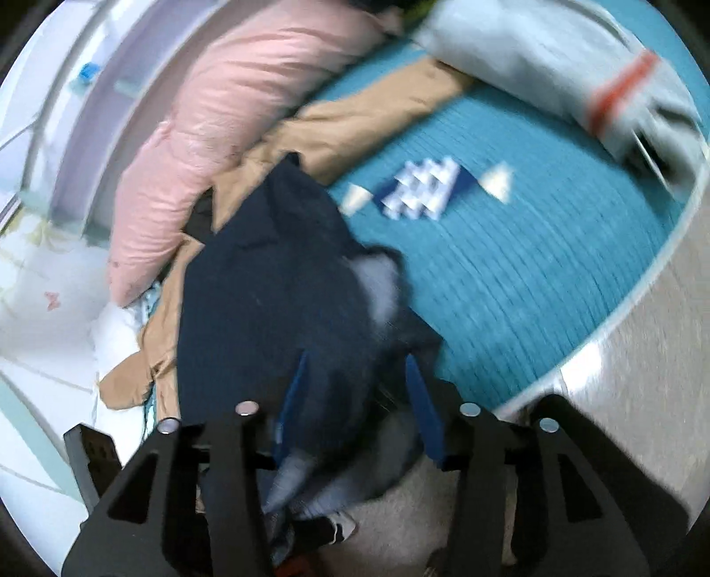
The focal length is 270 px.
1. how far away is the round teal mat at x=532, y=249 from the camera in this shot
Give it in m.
0.152 m
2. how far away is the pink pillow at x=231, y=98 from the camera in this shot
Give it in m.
0.366 m
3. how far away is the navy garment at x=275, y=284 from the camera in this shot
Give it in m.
0.206 m
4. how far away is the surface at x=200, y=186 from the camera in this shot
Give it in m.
0.464 m
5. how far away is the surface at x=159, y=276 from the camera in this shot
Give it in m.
0.612 m
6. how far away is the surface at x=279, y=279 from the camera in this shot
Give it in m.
0.206 m
